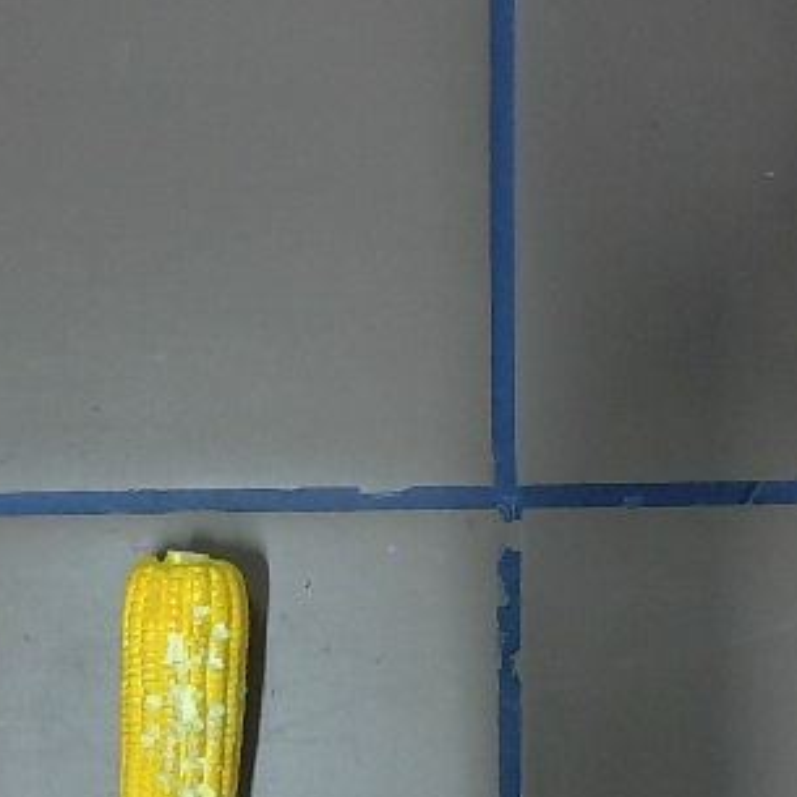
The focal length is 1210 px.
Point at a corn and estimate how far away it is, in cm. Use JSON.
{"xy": [186, 602], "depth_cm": 48.3}
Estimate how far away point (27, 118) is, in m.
0.503
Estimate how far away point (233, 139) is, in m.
0.502
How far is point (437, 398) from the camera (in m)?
0.512
